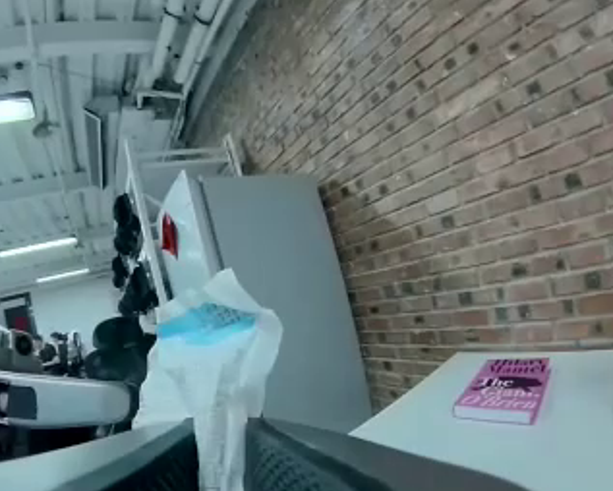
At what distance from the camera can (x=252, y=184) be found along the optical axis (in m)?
1.046

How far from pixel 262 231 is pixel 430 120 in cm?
66.5

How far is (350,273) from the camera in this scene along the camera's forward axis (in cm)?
129.2

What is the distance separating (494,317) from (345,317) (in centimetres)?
53.9

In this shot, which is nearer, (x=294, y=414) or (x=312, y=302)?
(x=294, y=414)

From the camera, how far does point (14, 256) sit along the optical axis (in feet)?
8.300

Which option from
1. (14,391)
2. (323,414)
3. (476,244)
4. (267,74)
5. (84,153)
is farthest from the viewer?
(84,153)

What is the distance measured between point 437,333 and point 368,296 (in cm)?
31.9

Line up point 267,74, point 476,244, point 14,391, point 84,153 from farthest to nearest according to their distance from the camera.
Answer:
point 84,153, point 267,74, point 476,244, point 14,391

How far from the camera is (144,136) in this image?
221.2cm

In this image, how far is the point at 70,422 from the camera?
113 millimetres

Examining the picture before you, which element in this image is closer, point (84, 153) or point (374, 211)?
point (374, 211)

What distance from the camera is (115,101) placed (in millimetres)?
1838

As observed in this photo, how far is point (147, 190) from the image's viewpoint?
1.416 meters

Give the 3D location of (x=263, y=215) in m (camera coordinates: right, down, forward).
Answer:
(-0.149, -0.109, 1.046)

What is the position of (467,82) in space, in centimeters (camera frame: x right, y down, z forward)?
(49.1, -47.7, 81.4)

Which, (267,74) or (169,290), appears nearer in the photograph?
(169,290)

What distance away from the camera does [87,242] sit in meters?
2.973

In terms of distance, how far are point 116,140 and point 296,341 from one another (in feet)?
7.598

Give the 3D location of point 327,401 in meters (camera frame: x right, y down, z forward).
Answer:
(0.102, 0.582, 1.043)

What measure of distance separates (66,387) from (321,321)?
3.365 feet

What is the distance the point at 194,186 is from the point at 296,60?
2.809 ft

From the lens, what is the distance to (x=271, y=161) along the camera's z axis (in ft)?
5.203
